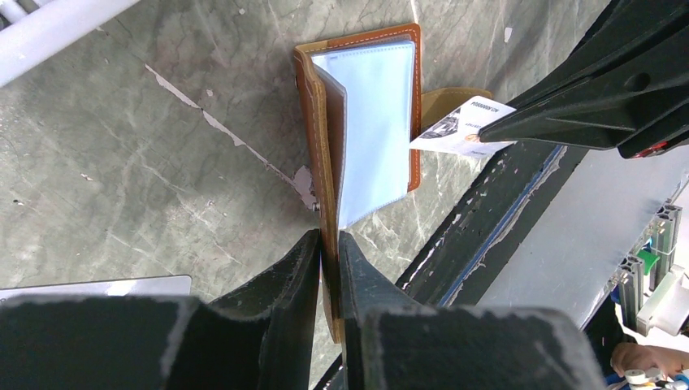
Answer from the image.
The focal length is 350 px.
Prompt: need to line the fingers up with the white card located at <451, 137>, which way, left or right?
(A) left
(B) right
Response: B

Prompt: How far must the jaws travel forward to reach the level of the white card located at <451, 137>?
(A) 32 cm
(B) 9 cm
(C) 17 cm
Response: B

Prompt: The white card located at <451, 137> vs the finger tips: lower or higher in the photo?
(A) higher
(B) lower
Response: A

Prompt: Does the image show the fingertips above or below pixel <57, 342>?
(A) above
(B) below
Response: A

